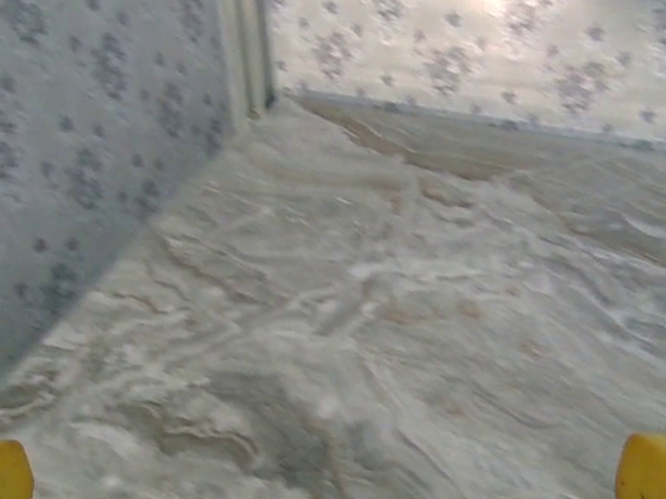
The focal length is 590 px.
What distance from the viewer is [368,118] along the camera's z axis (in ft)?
1.80

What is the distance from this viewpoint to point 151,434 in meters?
0.30

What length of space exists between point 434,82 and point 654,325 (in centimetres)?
30.7

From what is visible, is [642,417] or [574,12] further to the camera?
[574,12]

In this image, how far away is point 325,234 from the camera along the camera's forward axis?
0.42m

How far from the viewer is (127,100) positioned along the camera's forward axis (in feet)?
1.49

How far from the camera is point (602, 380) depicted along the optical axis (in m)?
0.32

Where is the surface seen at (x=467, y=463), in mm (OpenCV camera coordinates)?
(65, 104, 285)

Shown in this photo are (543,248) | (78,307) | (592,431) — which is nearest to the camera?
(592,431)

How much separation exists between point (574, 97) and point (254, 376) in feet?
1.25

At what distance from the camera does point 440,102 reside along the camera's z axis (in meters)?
0.57

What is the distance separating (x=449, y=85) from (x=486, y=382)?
0.33 meters

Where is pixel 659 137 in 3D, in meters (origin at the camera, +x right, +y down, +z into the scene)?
(0.282, -0.097, 0.512)

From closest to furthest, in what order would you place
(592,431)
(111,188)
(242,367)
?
(592,431)
(242,367)
(111,188)

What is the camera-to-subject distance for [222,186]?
47.1 cm

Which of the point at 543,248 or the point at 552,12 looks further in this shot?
the point at 552,12

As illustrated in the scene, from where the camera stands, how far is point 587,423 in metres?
0.30

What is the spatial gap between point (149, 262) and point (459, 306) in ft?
0.69

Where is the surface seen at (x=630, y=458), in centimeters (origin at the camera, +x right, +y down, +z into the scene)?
(4.7, 3.3, 9.3)

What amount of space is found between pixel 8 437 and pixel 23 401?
0.074 feet

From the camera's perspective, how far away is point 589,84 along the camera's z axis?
19.97 inches

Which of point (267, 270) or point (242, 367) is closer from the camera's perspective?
point (242, 367)

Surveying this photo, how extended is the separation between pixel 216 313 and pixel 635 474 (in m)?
0.30
